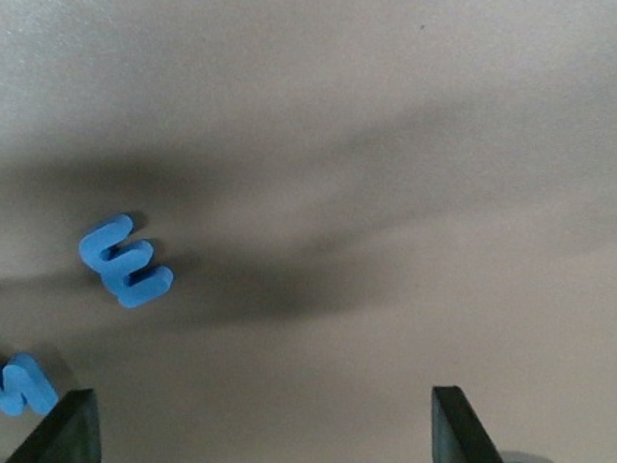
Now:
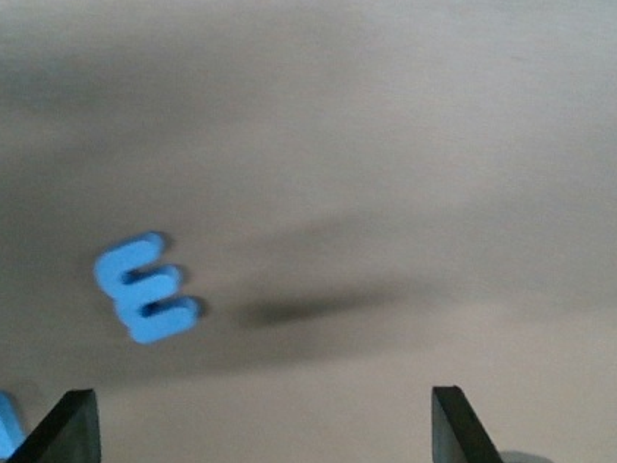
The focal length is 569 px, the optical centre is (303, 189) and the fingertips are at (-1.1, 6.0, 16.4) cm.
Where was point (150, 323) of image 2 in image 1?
[133, 290]
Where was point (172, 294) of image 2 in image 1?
[149, 265]
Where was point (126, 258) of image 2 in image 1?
[104, 238]
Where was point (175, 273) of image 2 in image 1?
[149, 247]
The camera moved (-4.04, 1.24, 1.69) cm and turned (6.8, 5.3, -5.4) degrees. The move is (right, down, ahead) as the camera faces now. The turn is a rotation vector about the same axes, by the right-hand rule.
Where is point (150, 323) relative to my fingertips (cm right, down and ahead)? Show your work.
Match in image 1: (133, 290)
Lens distortion: small
Without the rotation = (133, 290) rotated by (-6.8, -5.3, 5.4) degrees = (55, 346)
Disparity in x = 55 − 150 = -95 px
Pixels from centre = 55 − 303 = -248 px
Depth = (focal length × move right − pixels from centre × move ahead) / disparity = (569 × (-4.04) − (-248) × 1.69) / (-95) = (-2298.76 − (-419.12)) / (-95) = -1879.64 / (-95) = 19.8 cm
Right of the camera = (x − centre x) × depth / focal length = (150 − 303) × 19.8 / 569 = -5.3 cm
Down from the camera = (y − centre y) × depth / focal length = (323 − 189) × 19.8 / 569 = 4.7 cm
Offset = (right, down, depth) − fingertips = (-5.3, 4.7, 19.8) − (-1.1, 6.0, 16.4) = (-4.2, -1.3, 3.4) cm
Between the fingers? no
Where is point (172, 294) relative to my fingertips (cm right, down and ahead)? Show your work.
Match in image 1: (149, 265)
Lens distortion: small
Without the rotation = (149, 265) rotated by (-6.8, -5.3, 5.4) degrees = (77, 320)
Disparity in x = 77 − 172 = -95 px
Pixels from centre = 77 − 303 = -226 px
Depth = (focal length × move right − pixels from centre × move ahead) / disparity = (569 × (-4.04) − (-226) × 1.69) / (-95) = (-2298.76 − (-381.94)) / (-95) = -1916.82 / (-95) = 20.2 cm
Right of the camera = (x − centre x) × depth / focal length = (172 − 303) × 20.2 / 569 = -4.7 cm
Down from the camera = (y − centre y) × depth / focal length = (294 − 189) × 20.2 / 569 = 3.7 cm
Offset = (right, down, depth) − fingertips = (-4.7, 3.7, 20.2) − (-1.1, 6.0, 16.4) = (-3.6, -2.3, 3.8) cm
Between the fingers? no
